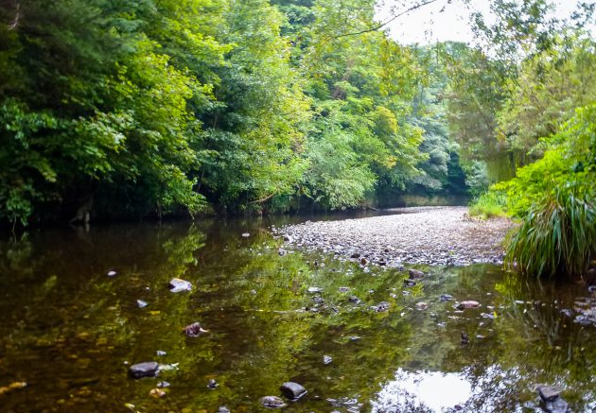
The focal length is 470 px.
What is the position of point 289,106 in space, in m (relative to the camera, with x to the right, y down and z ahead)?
(-0.39, -4.30, 19.89)

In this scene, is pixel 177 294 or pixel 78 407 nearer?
pixel 78 407

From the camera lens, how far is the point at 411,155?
3512 cm

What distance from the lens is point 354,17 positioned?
5.71 m

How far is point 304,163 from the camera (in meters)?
22.5

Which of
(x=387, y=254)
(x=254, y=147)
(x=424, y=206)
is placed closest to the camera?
(x=387, y=254)

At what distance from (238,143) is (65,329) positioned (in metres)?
14.4

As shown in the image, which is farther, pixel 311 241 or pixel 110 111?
pixel 110 111

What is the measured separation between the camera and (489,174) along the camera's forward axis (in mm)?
27594

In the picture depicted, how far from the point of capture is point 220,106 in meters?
17.0

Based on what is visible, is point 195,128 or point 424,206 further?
point 424,206

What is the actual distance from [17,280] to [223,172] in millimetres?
12485

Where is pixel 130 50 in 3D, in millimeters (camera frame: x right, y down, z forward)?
(-3652, -3397, 10043)

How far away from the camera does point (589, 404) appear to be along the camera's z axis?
2411 millimetres

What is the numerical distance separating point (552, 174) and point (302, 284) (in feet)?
14.5

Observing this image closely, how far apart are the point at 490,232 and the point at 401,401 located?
9594 millimetres

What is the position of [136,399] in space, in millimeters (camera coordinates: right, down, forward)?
(-822, 982, 2408)

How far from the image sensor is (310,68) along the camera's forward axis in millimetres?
6353

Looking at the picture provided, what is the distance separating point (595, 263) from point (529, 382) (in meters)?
3.36

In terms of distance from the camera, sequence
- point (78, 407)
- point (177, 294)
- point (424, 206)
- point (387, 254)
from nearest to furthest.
point (78, 407)
point (177, 294)
point (387, 254)
point (424, 206)

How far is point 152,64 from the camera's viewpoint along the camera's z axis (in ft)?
41.7

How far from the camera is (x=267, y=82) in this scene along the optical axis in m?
18.4

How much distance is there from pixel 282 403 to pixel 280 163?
19820 mm
